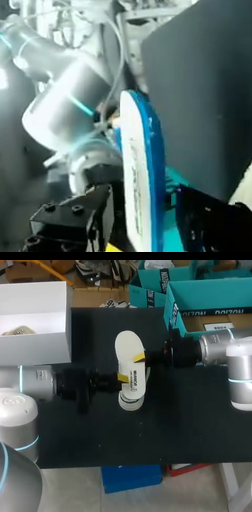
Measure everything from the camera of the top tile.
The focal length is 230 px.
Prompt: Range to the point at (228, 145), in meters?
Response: Approximately 0.285 m.

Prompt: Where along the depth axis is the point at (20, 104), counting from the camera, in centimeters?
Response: 465.9 cm.

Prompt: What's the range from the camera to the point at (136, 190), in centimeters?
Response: Estimated at 12.5 cm.

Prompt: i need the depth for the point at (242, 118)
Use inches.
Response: It's about 9.5 in away.

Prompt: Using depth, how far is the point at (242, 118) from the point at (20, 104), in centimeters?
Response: That's roughly 510.2 cm.

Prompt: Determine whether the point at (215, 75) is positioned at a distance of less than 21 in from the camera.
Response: Yep.

